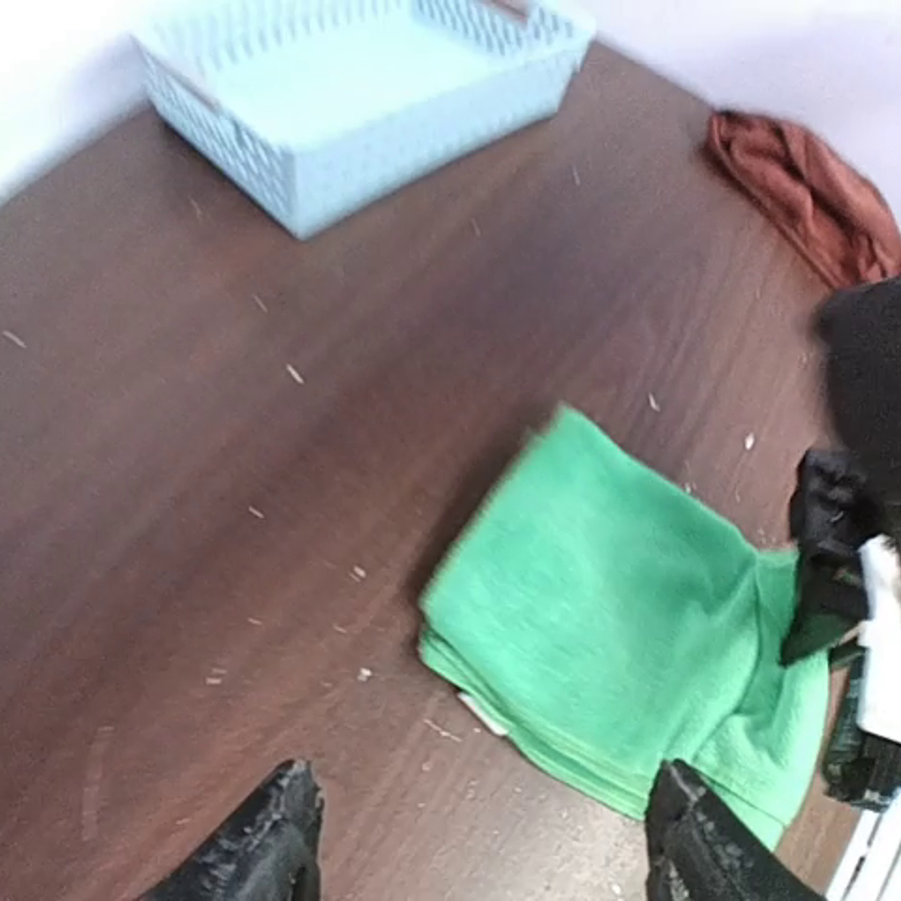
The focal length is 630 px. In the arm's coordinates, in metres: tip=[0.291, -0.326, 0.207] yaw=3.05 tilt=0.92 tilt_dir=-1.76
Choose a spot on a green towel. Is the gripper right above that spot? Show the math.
Green towel: pixel (612, 620)
Where the gripper would land: (423, 784)
Offset right in the image ≈ 0.088 m
Offset up in the image ≈ 0.077 m
Image right, in the arm's axes = (cos(yaw), sin(yaw)) = (cos(3.05), sin(3.05)) = (-0.996, 0.091)
Image up, in the arm's axes = (-sin(yaw), cos(yaw)) = (-0.091, -0.996)
Move = offset right · image right + offset up · image up = 0.088 · (-0.996, 0.091) + 0.077 · (-0.091, -0.996) = (-0.095, -0.069) m
Goal = tip + move = (0.291, -0.326) + (-0.095, -0.069) = (0.196, -0.395) m
Length of the move = √((-0.095)² + (-0.069)²) = 0.117 m
Lined up (within 0.02 m)? 0.117 ≥ 0.02, so no
